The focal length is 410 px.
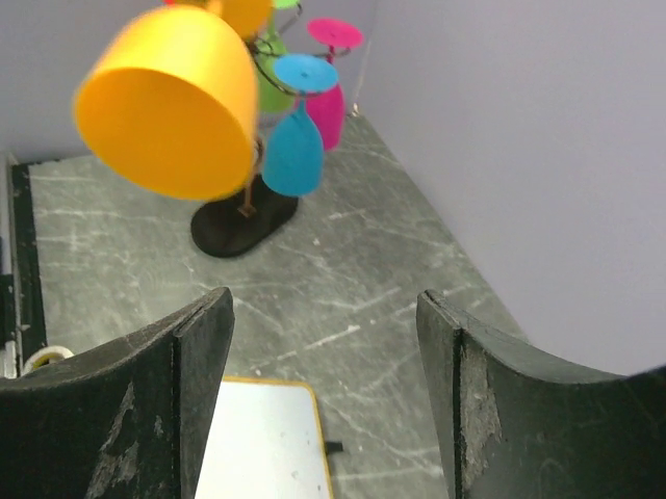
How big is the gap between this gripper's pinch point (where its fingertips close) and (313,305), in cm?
53.3

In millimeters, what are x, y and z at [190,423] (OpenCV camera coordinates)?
(-38, 45, 102)

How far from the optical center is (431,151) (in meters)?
0.821

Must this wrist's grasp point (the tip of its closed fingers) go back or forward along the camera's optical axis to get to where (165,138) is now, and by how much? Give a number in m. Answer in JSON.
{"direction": "forward", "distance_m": 0.047}

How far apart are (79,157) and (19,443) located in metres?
0.872

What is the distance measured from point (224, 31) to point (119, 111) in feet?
0.242

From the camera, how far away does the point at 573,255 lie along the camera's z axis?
1.957 feet

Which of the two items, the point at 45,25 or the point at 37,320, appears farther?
the point at 45,25

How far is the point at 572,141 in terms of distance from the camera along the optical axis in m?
0.552

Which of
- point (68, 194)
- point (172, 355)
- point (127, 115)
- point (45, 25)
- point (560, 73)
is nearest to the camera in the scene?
point (172, 355)

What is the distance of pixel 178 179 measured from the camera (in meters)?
0.214

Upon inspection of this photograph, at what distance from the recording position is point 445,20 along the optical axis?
2.272 feet

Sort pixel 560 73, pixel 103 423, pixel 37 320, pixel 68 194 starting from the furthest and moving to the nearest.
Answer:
pixel 68 194 > pixel 37 320 > pixel 560 73 > pixel 103 423

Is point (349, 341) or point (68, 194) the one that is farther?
point (68, 194)

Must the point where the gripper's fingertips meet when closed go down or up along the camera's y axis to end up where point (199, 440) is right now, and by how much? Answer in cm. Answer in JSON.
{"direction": "down", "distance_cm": 3.6}

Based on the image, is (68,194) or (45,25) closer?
(45,25)

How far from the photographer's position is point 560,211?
1.960 ft

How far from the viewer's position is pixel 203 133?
196 mm

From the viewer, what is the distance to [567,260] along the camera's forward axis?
60.8cm

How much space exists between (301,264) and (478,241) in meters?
0.334

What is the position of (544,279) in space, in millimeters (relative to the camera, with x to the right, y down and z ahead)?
(328, 52, 654)

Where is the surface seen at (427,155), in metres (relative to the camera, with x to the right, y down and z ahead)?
(0.176, -0.186, 0.834)

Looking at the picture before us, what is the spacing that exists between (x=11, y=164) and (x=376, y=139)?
725mm

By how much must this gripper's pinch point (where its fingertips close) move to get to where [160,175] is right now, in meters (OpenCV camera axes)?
(-0.090, -0.054, 0.062)

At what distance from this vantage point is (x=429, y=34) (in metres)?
0.737

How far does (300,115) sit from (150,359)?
1.539ft

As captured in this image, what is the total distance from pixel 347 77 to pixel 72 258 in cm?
67.9
